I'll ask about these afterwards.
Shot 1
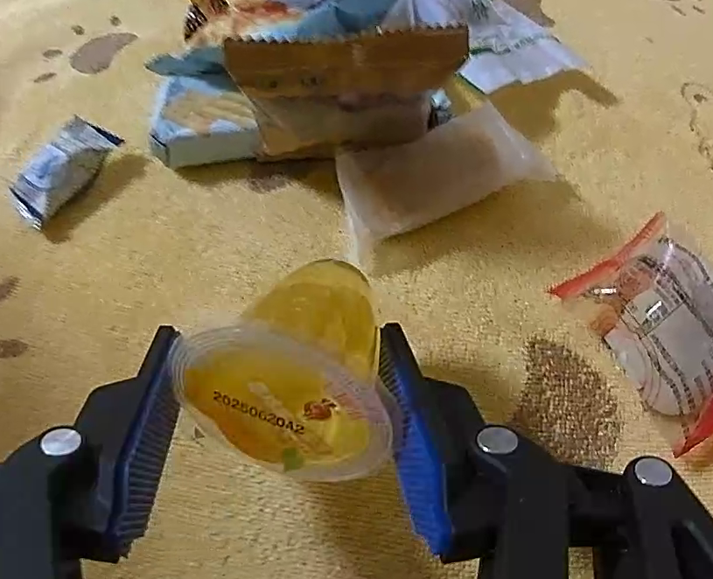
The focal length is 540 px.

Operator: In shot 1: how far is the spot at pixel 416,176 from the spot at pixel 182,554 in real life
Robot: around 13.3 cm
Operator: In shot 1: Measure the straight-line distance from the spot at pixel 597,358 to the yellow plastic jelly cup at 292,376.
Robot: around 10.5 cm
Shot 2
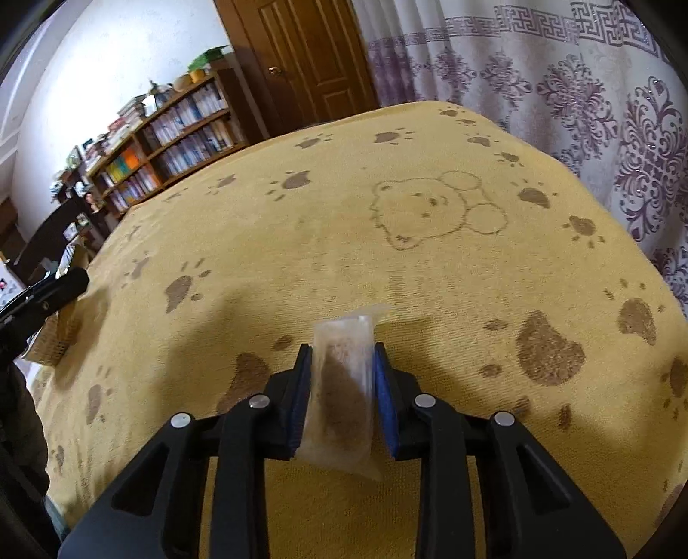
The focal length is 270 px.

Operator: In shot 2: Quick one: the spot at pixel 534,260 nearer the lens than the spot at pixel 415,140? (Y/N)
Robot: Y
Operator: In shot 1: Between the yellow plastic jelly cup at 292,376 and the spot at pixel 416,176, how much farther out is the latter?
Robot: around 7.9 cm
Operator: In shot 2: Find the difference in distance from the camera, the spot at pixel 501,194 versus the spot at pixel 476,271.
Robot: around 3.9 cm
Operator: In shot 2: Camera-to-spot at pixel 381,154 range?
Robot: around 28.4 cm
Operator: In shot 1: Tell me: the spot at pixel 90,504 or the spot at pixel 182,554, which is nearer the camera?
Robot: the spot at pixel 90,504
